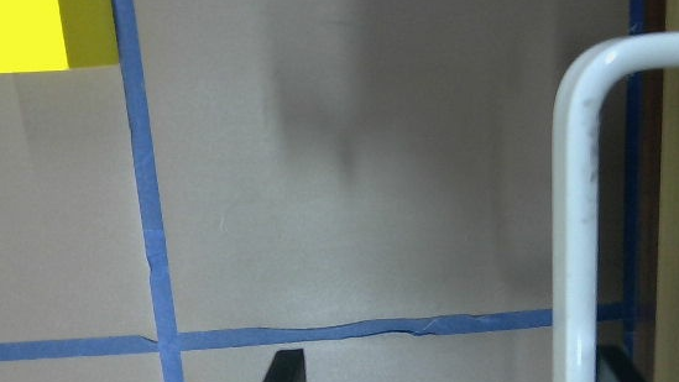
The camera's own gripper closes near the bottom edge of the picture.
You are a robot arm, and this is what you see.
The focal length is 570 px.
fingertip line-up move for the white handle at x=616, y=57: 49 mm to the right, then 87 mm up
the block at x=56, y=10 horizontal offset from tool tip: 141 mm to the left
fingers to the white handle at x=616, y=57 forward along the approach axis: 11 mm
